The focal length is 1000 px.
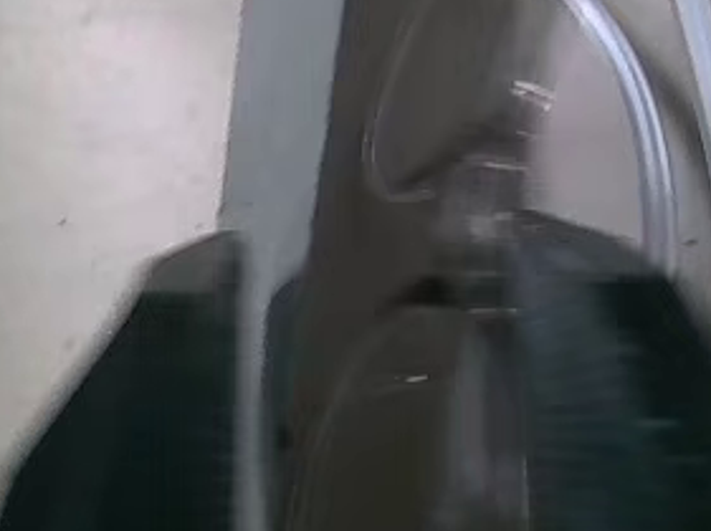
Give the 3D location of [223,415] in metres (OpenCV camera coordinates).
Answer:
(-0.010, 0.011, 0.074)

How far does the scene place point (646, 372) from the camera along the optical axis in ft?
0.237

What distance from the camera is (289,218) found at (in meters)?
0.103

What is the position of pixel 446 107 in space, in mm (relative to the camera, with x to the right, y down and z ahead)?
(11, -20, 125)

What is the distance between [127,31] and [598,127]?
0.087m

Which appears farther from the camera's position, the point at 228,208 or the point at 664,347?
the point at 228,208

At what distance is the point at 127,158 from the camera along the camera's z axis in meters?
0.161

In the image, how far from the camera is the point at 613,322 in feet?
0.253

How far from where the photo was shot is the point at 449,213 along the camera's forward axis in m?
0.119

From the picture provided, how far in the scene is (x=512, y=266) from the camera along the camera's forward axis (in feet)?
0.330

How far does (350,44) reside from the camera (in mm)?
115

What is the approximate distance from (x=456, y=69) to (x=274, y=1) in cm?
2.5

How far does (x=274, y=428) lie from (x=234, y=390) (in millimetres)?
12

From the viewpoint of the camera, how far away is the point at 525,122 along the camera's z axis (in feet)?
0.412

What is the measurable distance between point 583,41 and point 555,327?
0.182 ft

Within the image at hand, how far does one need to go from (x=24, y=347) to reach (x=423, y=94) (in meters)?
0.078

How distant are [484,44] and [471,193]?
0.82 inches

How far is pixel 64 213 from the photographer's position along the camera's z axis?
0.162 m

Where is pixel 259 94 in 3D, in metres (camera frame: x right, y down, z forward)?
(-0.011, -0.019, 0.112)
